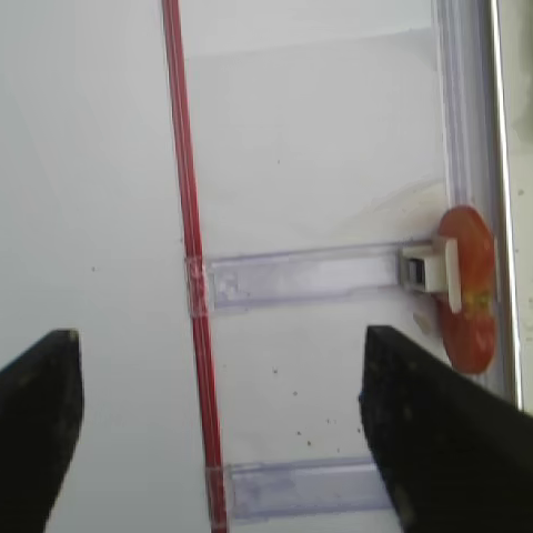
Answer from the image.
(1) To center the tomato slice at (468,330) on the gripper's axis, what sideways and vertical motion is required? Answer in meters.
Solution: 0.13 m to the right / 0.08 m down
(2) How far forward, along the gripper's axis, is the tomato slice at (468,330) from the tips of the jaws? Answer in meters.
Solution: 0.15 m
